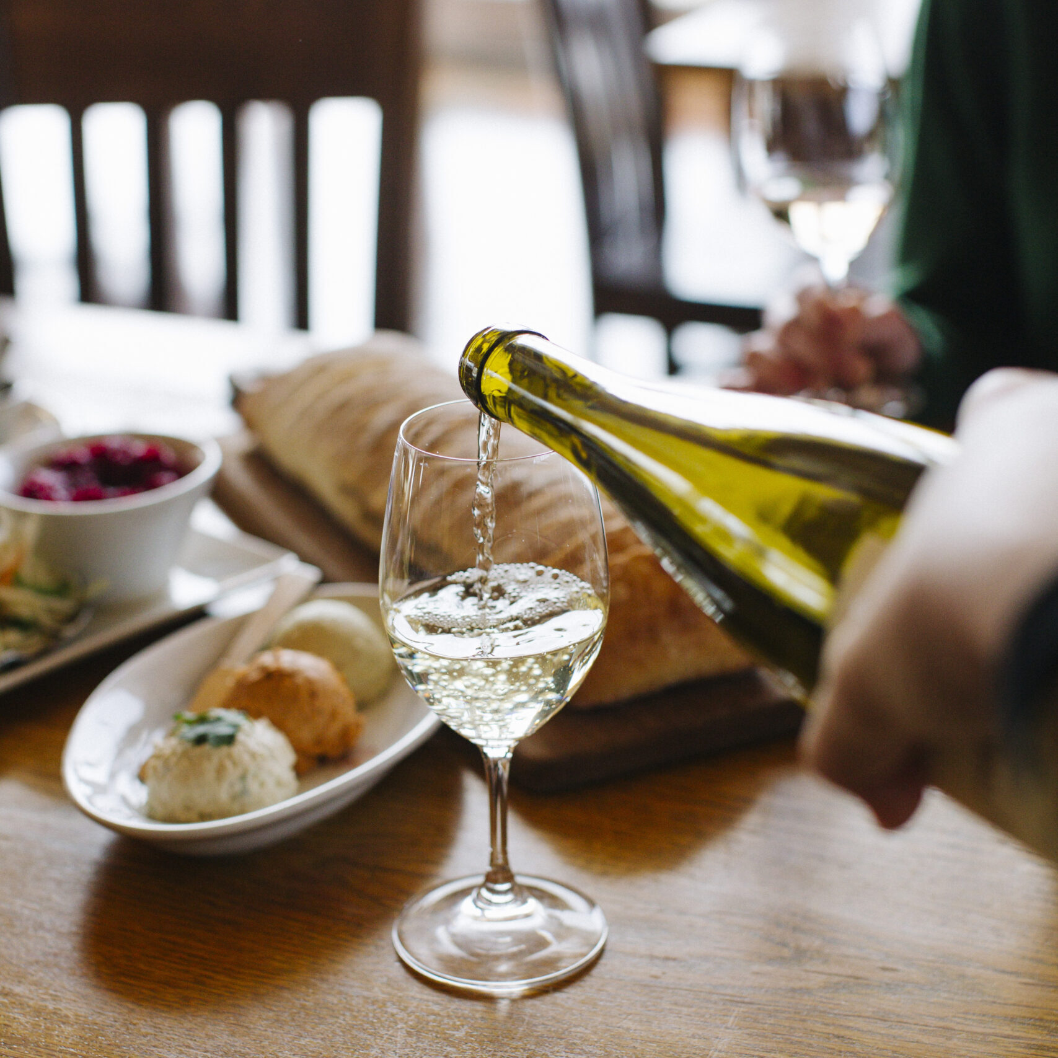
The white oval plate at (167,692) vs the green wine bottle at (722,480), which is nearer the lens?
The green wine bottle.
How far is it from the green herb garnish at (211,726) over to the wine glass at (493,667), in m?
0.135 m.
Give me the depth of point (1008,664). (Unit: m)
0.436 m.
Where along the depth axis is point (759,529), counting from the camera, in m?
0.619 m.
